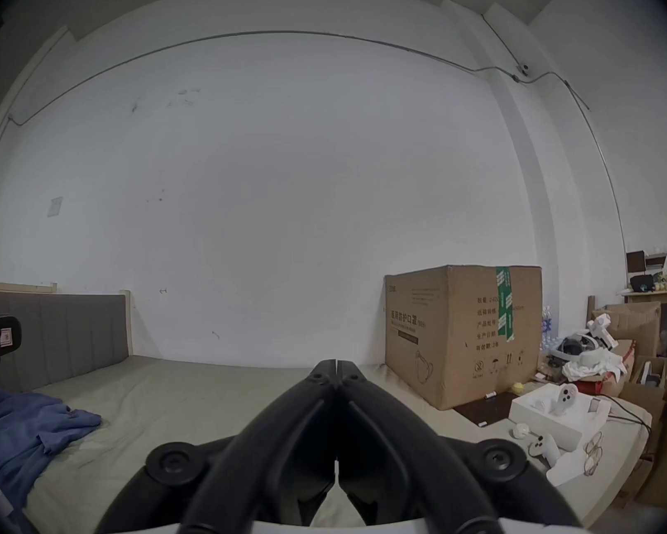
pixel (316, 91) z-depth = 1.37 m
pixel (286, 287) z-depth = 1.22 m
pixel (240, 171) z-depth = 1.24 m
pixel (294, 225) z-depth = 1.26 m
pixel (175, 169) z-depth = 1.18 m
